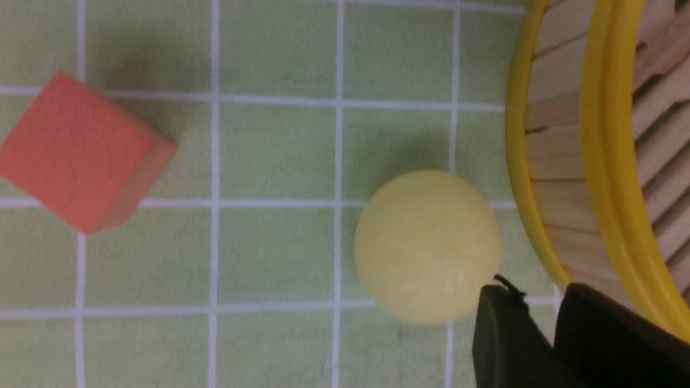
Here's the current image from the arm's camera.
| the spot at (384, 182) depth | 19.8 cm |
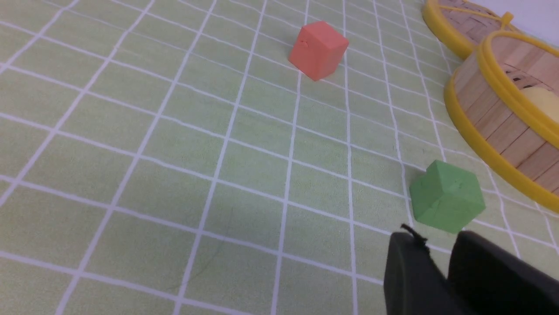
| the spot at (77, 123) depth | 23.9 cm |
